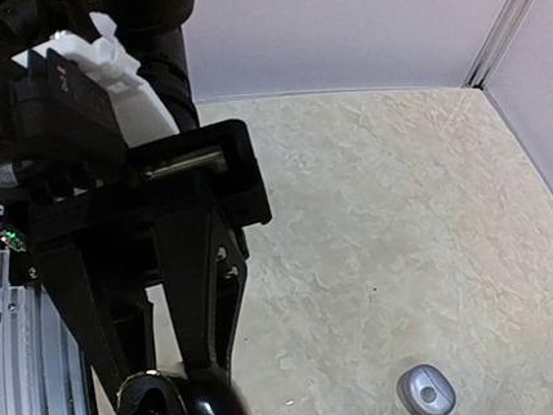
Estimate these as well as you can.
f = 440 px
| viewer distance to the point at (456, 411) | 16.2 inches. |
| viewer distance to the point at (139, 129) | 5.6 inches. |
| viewer distance to the point at (250, 58) | 25.9 inches. |
